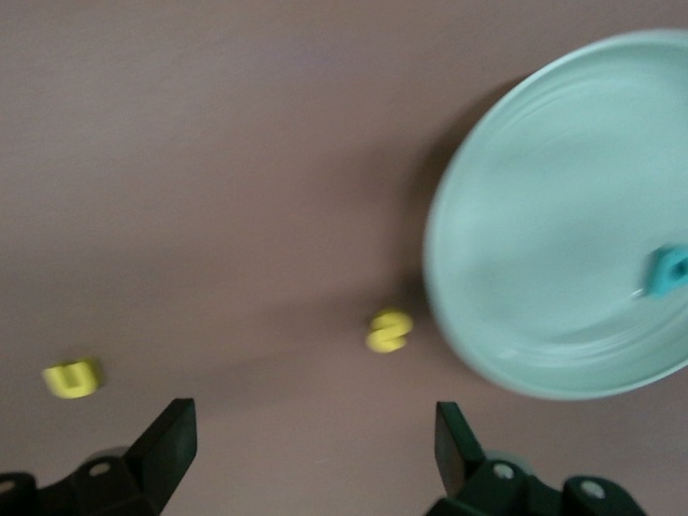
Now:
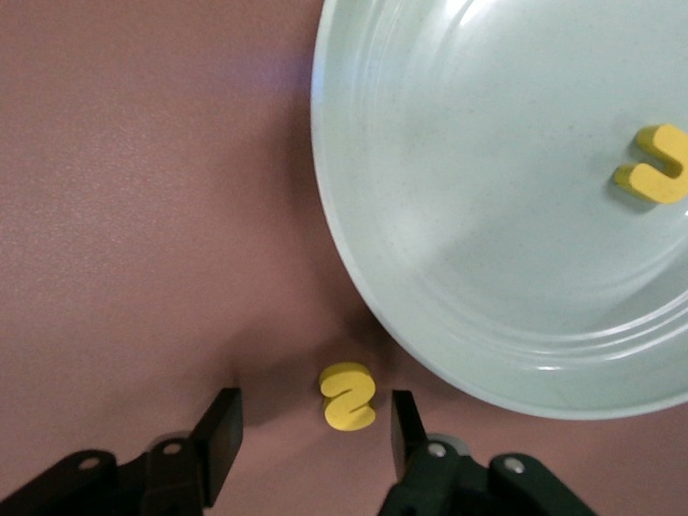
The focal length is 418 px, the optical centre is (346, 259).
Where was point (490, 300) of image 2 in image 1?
[491, 304]
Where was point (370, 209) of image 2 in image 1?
[446, 227]
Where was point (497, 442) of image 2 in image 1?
[459, 392]
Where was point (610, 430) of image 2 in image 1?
[529, 409]
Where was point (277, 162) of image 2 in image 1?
[402, 180]
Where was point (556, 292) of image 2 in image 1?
[531, 314]
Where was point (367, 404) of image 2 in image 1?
[395, 340]
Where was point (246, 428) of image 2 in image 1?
[316, 329]
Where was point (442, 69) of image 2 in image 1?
[519, 162]
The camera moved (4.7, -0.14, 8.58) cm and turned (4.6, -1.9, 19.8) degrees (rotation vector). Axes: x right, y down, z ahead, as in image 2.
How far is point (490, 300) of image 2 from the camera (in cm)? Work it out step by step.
Same point in image 1: (491, 304)
Lens distortion: small
Without the rotation = (491, 304) rotated by (-4.6, 1.9, -19.8) degrees = (520, 283)
Disparity in x = 520 - 490 = 30 px
Pixels from centre = 520 - 346 = 174 px
Depth = (focal length · move right - pixels from centre · move ahead) / disparity = (418 · 4.7 - 174 · 8.58) / 30 = (1964.6 - 1492.92) / 30 = 471.68 / 30 = 15.7 cm
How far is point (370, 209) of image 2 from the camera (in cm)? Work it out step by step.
Same point in image 1: (446, 227)
Lens distortion: small
Without the rotation = (446, 227) rotated by (-4.6, 1.9, -19.8) degrees = (449, 225)
Disparity in x = 449 - 370 = 79 px
Pixels from centre = 449 - 346 = 103 px
Depth = (focal length · move right - pixels from centre · move ahead) / disparity = (418 · 4.7 - 103 · 8.58) / 79 = (1964.6 - 883.74) / 79 = 1080.86 / 79 = 13.7 cm
